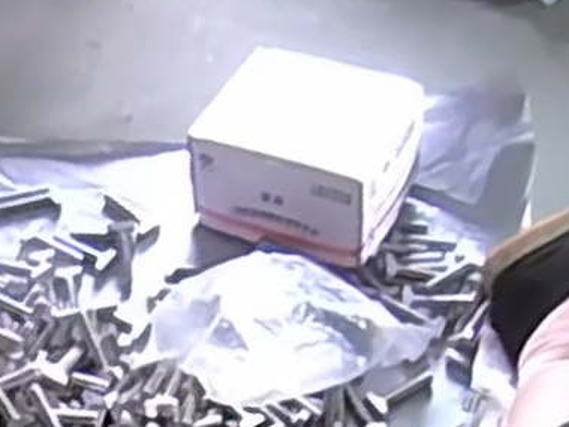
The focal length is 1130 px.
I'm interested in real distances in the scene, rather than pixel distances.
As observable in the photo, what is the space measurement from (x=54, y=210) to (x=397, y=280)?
0.929 ft

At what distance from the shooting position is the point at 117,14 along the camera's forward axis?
110.4cm

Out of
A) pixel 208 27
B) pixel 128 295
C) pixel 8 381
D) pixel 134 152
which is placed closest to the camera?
pixel 8 381

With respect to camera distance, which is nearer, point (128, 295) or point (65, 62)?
point (128, 295)

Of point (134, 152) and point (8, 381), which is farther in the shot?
point (134, 152)

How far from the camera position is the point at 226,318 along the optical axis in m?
0.69

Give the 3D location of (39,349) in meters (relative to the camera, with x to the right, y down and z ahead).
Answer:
(-0.167, 0.093, 0.762)

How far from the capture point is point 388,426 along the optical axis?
2.594ft

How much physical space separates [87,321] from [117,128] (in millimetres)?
260

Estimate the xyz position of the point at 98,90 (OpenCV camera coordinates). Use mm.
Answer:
(-170, -112, 1022)

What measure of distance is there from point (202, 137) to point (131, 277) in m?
0.12

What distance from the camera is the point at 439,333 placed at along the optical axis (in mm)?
842

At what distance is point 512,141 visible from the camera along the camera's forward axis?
918mm

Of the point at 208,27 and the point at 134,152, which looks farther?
the point at 208,27

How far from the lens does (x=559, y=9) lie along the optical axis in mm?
1134

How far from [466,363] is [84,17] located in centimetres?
52.3

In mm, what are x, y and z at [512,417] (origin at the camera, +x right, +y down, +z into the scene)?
(156, 139, 769)

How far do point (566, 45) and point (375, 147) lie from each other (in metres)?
0.34

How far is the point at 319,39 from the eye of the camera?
1.10 meters

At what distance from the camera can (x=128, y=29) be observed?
108.8 cm

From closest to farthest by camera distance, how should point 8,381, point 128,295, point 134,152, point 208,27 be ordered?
point 8,381
point 128,295
point 134,152
point 208,27

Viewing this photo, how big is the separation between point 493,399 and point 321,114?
0.832 feet

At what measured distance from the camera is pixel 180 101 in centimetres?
101.7
